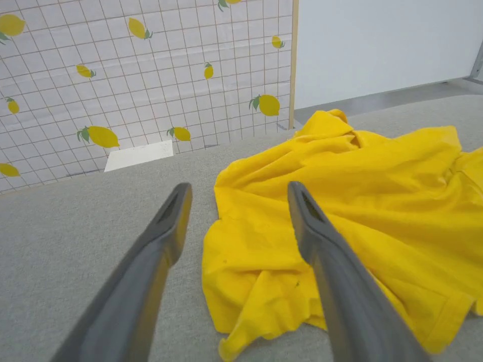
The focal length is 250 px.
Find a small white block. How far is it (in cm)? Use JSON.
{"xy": [138, 155], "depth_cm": 81.6}
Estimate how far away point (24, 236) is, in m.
0.27
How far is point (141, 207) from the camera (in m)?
0.28
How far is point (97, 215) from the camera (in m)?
0.28
